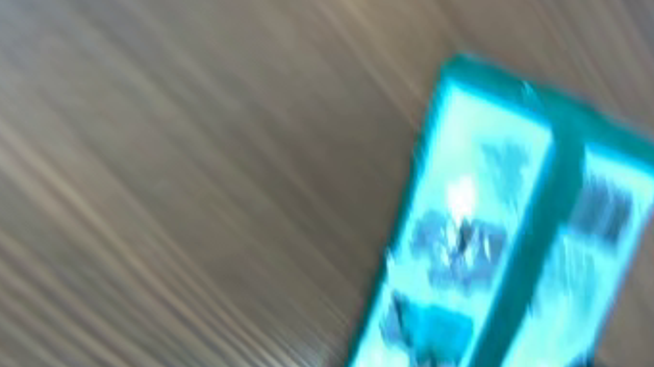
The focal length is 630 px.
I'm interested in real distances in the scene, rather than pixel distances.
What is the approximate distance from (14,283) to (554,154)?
0.26 m

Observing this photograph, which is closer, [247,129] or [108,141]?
[108,141]

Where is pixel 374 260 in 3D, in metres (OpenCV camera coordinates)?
(0.023, 0.039, 0.316)

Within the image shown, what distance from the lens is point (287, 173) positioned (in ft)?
0.95

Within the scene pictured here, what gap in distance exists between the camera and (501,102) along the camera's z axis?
32.7 centimetres

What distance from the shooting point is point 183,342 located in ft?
0.90

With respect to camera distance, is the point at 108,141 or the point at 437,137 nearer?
the point at 108,141

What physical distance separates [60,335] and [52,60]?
0.11m

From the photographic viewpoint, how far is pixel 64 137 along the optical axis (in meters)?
0.24

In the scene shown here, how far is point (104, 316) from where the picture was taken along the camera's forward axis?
258mm

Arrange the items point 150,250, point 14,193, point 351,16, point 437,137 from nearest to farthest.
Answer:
point 14,193 → point 150,250 → point 351,16 → point 437,137

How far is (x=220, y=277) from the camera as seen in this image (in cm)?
28.0

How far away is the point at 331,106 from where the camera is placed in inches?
11.71

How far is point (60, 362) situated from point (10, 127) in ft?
0.32

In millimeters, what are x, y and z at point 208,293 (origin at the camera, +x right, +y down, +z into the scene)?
(-54, 50, 278)

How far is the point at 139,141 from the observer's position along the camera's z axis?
258 mm

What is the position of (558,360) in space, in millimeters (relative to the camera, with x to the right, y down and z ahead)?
(124, 96, 340)

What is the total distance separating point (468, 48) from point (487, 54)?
13mm

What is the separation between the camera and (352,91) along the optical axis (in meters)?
0.30

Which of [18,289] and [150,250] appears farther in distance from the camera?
[150,250]

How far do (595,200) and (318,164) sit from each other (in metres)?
0.15

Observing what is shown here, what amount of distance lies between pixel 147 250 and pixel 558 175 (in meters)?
0.21

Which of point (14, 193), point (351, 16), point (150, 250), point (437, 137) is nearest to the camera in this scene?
point (14, 193)
